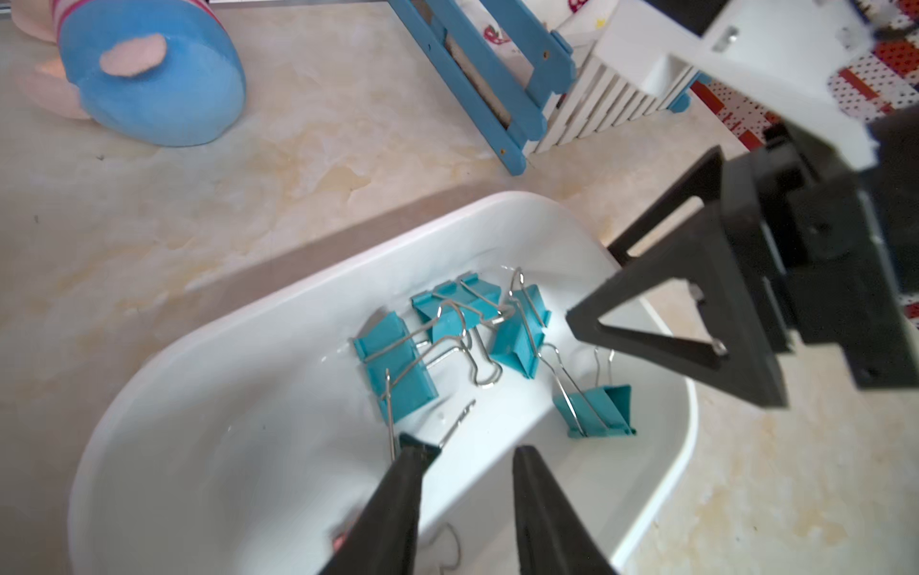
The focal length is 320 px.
<question>Hey, how wide's the teal clip at column 397, row 358?</question>
<answer>3.3cm</answer>
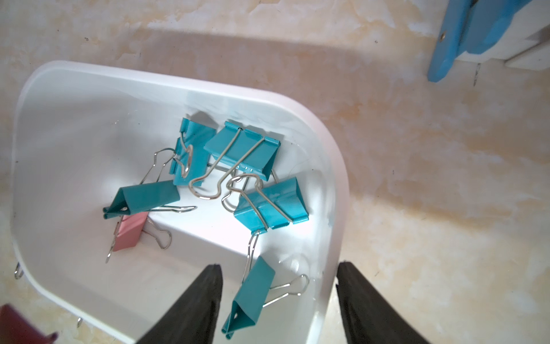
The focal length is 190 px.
<question>Hey, how wide's the teal binder clip at column 195, row 134?</question>
<answer>3.3cm</answer>
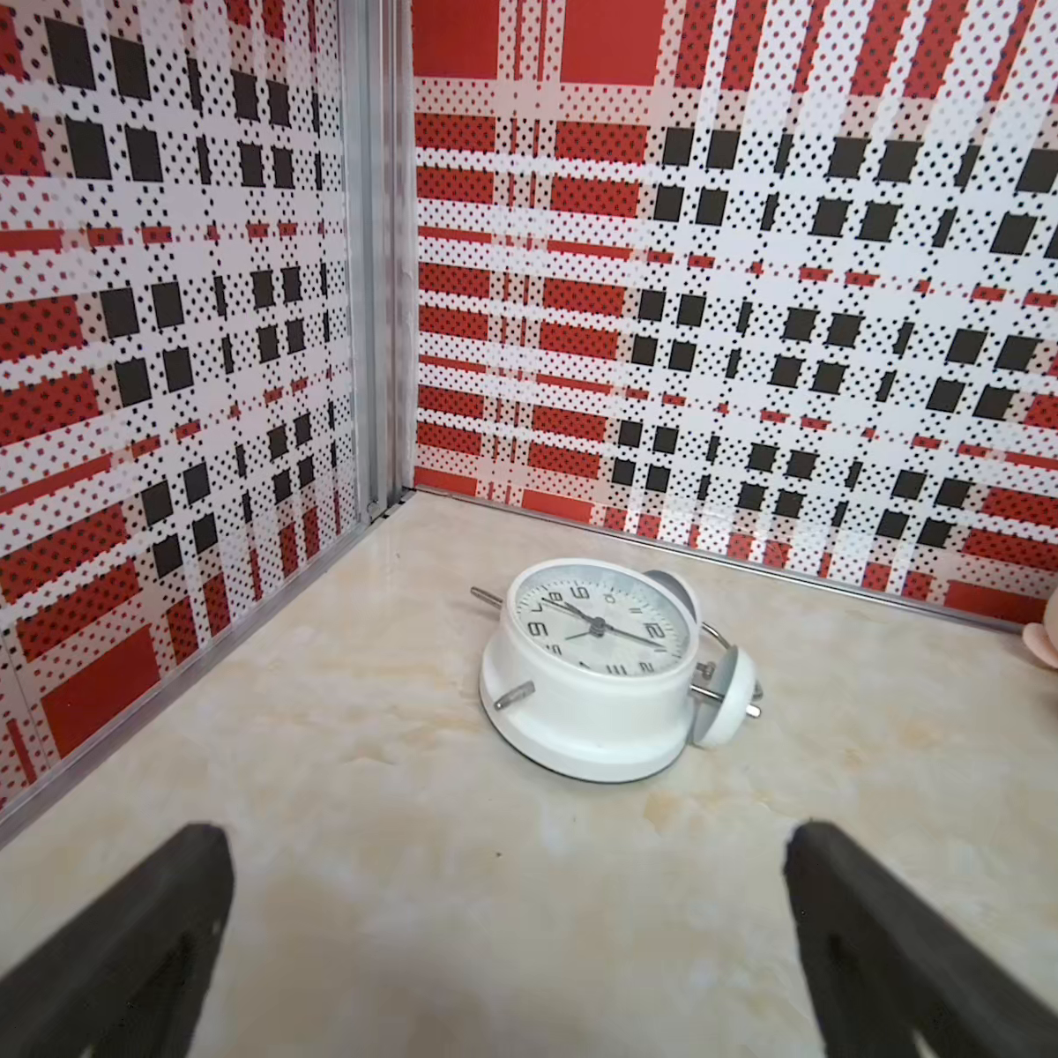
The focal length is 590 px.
<question>Hey, how wide's the alarm clock at column 594, row 699?</question>
<answer>13.1cm</answer>
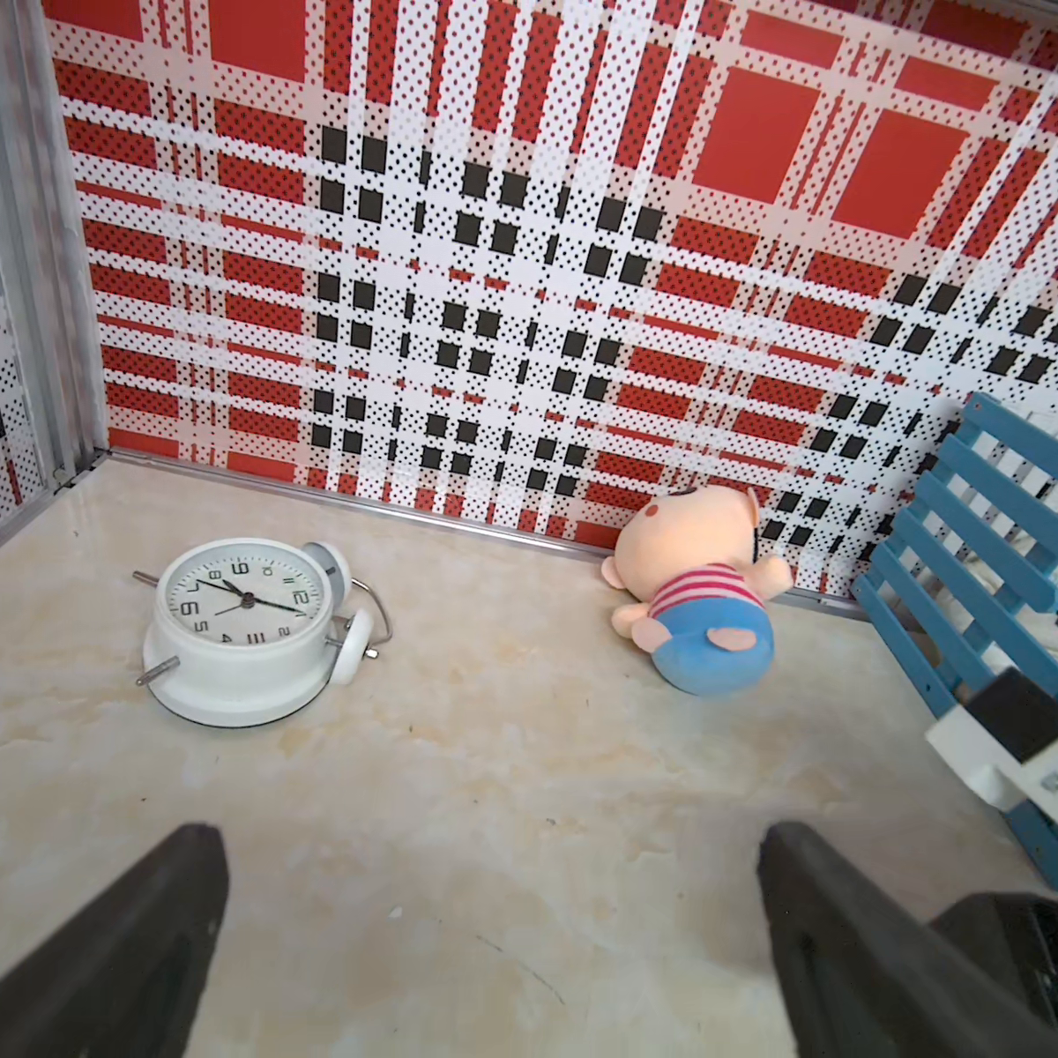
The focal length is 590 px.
<question>Hey, how wide's the plush doll at column 684, row 560?</question>
<answer>12.9cm</answer>
